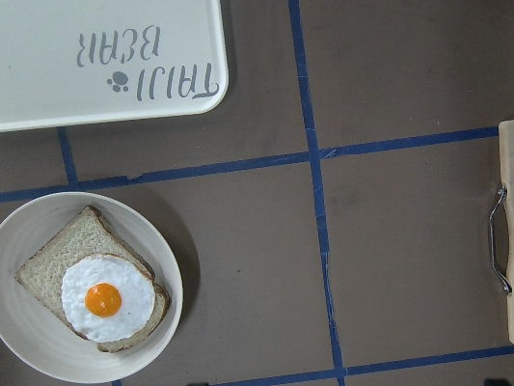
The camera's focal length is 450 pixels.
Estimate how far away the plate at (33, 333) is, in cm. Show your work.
True span: about 19.8 cm
Opposite edges: (91, 194), (91, 382)
Span in the image = 382 - 194 = 188 px
Distance = focal length * true span / span in the image = 450 * 19.8 / 188 = 47.4 cm
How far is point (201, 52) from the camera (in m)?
0.433
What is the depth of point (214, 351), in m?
0.489
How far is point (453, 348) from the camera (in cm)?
49.2
